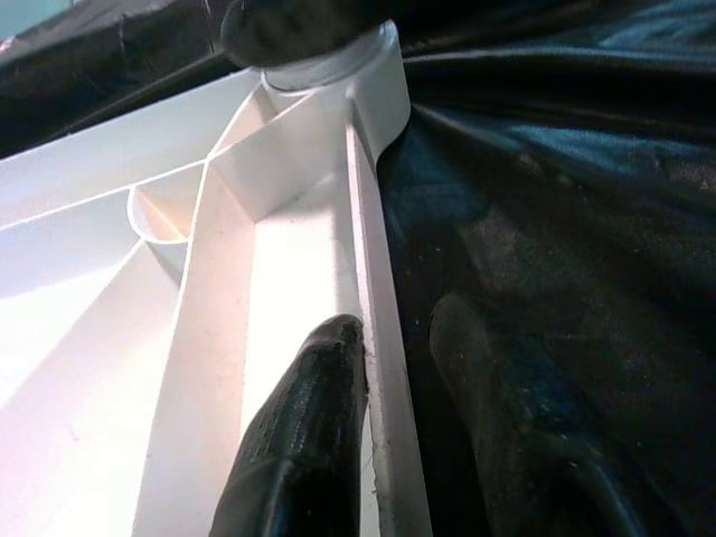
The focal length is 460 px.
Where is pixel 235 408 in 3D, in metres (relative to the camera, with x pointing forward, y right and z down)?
(0.131, -0.037, 0.040)

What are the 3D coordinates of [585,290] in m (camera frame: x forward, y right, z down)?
(0.109, 0.054, 0.005)

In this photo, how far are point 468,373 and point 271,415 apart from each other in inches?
1.28

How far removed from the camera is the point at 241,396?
5.38 inches

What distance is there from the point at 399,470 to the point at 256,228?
134 millimetres

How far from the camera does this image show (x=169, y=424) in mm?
99

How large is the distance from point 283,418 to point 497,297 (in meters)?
0.063

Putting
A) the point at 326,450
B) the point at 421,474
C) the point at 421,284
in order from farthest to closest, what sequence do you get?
1. the point at 421,284
2. the point at 421,474
3. the point at 326,450

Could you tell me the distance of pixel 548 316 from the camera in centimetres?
11.7

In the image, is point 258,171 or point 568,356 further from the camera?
point 258,171

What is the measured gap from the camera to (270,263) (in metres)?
0.177

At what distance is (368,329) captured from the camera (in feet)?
0.326

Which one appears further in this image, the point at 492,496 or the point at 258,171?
the point at 258,171

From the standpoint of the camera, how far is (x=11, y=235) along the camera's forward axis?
0.193 metres

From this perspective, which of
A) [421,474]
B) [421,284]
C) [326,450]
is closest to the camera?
[326,450]

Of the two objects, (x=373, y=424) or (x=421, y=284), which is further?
(x=421, y=284)

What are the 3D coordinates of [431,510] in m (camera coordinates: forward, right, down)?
(0.091, 0.014, 0.049)

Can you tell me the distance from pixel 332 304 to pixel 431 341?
0.058m

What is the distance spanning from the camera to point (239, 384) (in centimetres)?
14.0

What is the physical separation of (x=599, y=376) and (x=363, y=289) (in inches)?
2.13

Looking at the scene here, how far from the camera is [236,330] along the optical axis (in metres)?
0.149

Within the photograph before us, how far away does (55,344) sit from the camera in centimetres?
12.9
